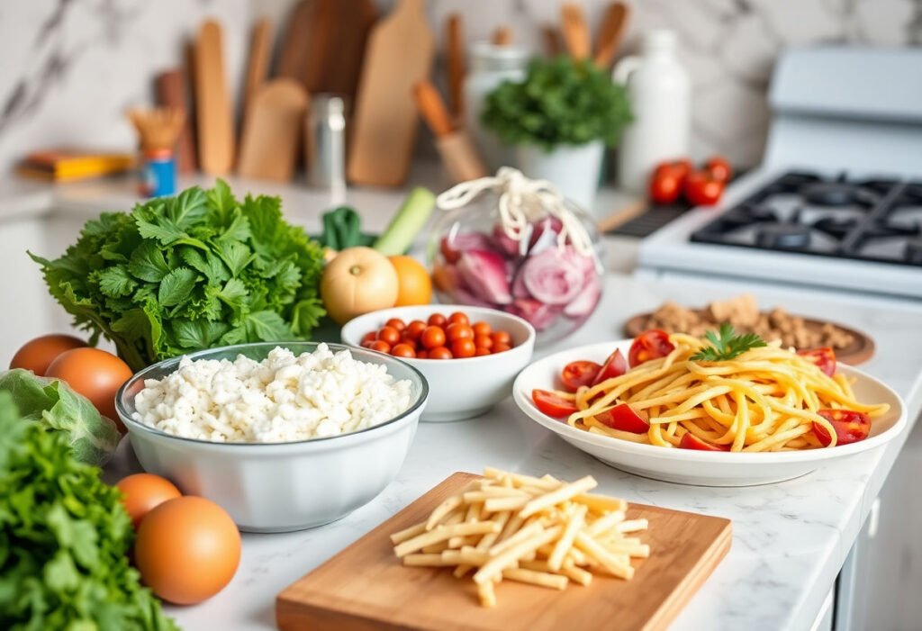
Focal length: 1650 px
The cooked spaghetti: how long? I'd guess 22.9 cm.
Looking at this picture, how long is the white plate near (692, 459)? About 25.2 cm, I think.
Estimate the true distance between the bowl of cottage cheese near (276, 428) and the cooked spaghetti near (722, 400). Approximately 32.2 cm.
How much does the bowl of cottage cheese near (276, 428) measure along its longest side? Roughly 18.3 cm.
Need to know how long the plate of pasta near (709, 405) is before moving on. About 27.2 cm, I think.
